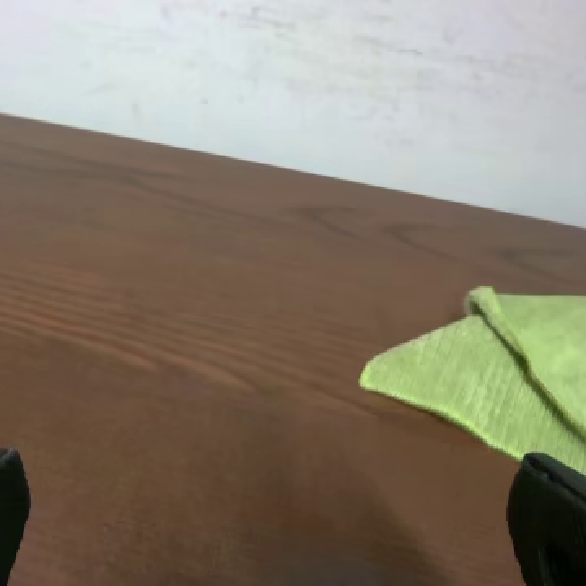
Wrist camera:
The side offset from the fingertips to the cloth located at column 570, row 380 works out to 209 mm right.
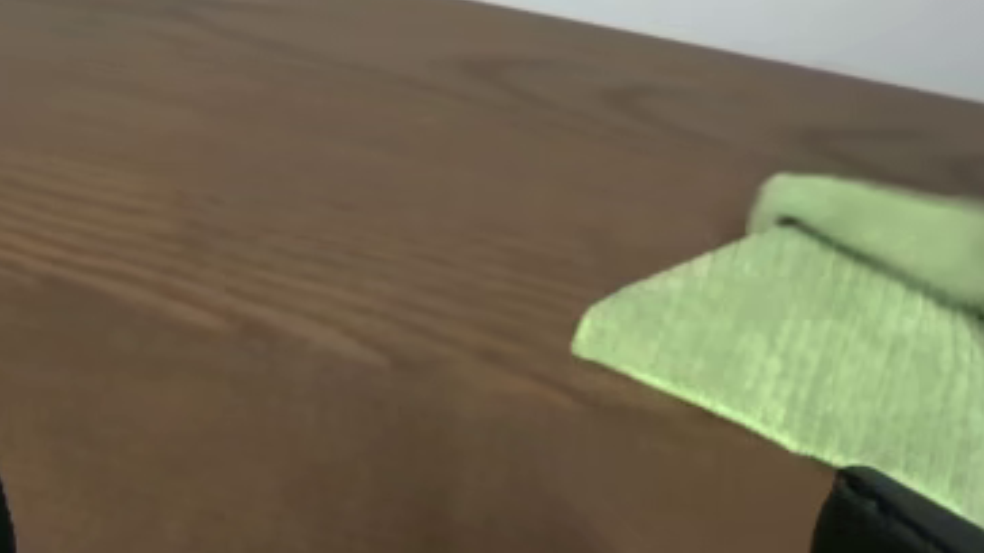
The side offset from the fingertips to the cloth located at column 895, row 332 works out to 215 mm right.
